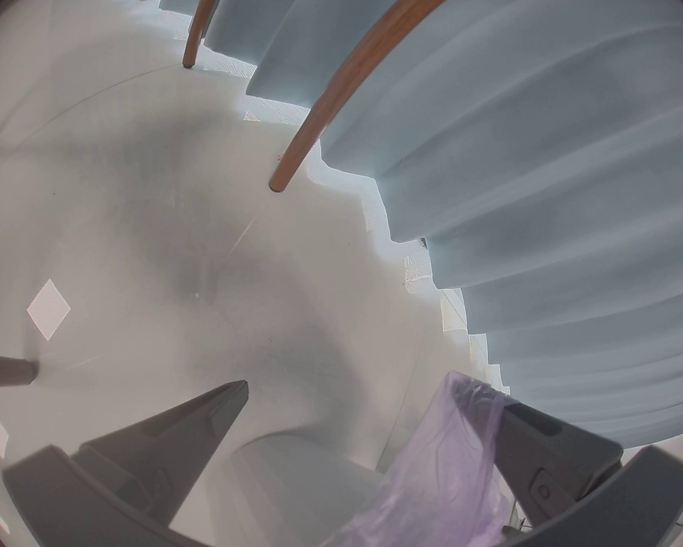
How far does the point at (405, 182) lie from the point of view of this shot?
The depth is 399 mm.
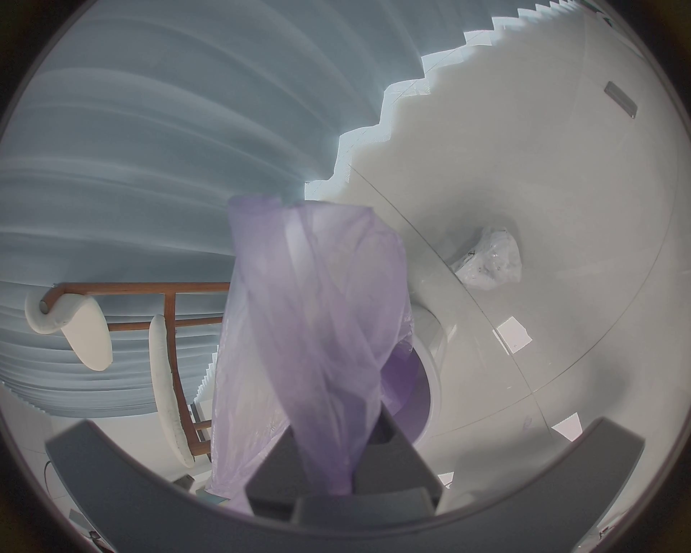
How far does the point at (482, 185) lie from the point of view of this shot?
The depth is 298 mm.
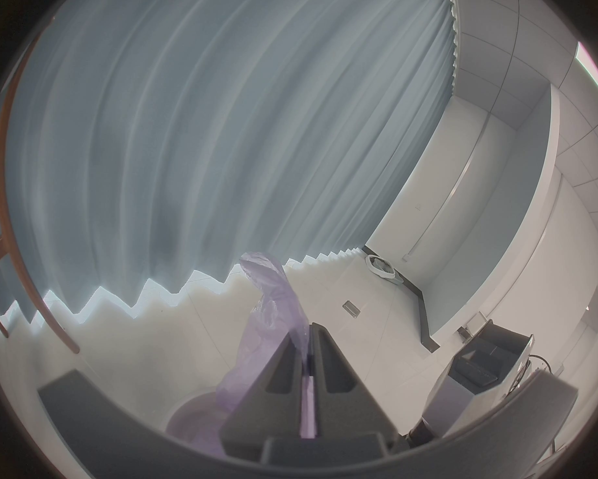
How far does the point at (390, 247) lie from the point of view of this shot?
The depth is 1970 mm.
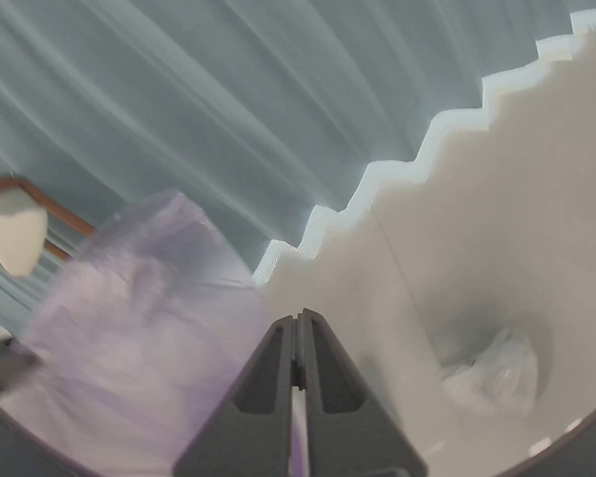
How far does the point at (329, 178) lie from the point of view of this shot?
The depth is 535 mm.
